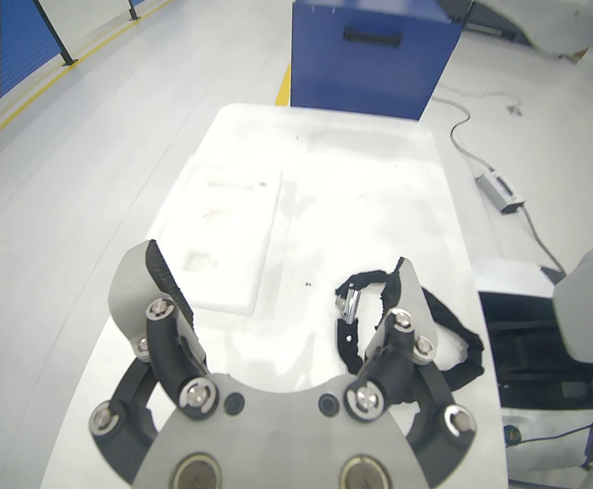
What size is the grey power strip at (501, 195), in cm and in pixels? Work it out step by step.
Physical size ≈ 27.8 cm
Endpoints: (481, 175), (516, 210)
Size in pixels = √((516 - 481)² + (210 - 175)²) = 49 px
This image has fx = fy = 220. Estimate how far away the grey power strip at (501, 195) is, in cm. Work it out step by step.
Distance = focal length · physical size / size in pixels = 220 · 27.8 / 49 = 124.8 cm
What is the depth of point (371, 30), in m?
0.503
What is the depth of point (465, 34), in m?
2.668
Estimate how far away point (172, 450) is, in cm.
5.0
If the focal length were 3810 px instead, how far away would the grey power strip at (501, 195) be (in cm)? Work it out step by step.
Distance = focal length · physical size / size in pixels = 3810 · 27.8 / 49 = 2161.6 cm
